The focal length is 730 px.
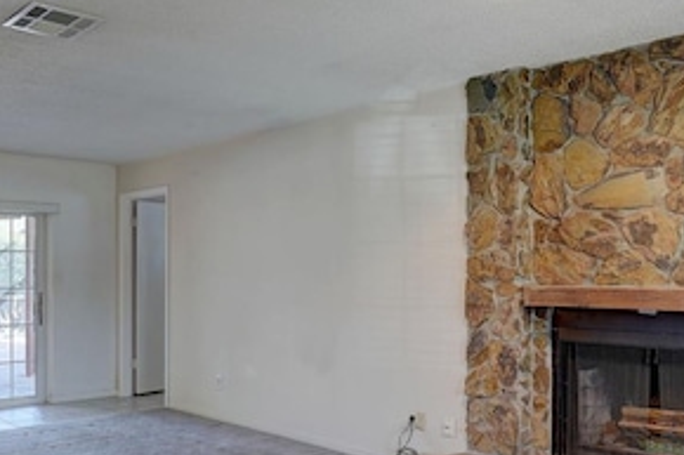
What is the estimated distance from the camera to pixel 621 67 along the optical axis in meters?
4.20

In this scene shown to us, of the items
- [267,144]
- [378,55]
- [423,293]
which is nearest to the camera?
[378,55]

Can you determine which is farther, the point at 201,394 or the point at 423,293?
the point at 201,394

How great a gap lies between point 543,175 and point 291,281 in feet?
6.67

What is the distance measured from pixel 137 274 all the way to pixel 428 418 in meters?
3.79

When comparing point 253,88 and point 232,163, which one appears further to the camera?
point 232,163

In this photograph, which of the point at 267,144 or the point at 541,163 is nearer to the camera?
the point at 541,163

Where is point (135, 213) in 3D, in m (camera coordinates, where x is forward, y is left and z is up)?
(7.32, 2.13, 0.15)

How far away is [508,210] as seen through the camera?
14.7ft

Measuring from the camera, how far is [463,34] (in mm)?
3718

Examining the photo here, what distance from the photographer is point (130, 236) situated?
7.29 meters

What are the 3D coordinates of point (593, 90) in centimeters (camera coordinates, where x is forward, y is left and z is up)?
(431, -132, 73)

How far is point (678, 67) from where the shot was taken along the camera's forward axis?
4.01 m

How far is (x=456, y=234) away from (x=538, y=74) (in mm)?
1025

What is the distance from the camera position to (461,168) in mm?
4715

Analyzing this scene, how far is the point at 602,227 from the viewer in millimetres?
4245

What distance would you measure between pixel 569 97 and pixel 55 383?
515 centimetres

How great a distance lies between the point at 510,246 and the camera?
4462 millimetres

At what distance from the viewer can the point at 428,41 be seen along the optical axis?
12.5ft

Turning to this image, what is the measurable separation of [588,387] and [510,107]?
1.65 meters

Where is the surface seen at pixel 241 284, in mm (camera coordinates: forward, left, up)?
(6028, 845, -473)

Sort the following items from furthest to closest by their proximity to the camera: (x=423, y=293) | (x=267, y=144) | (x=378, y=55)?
1. (x=267, y=144)
2. (x=423, y=293)
3. (x=378, y=55)

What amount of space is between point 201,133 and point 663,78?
3.23 metres
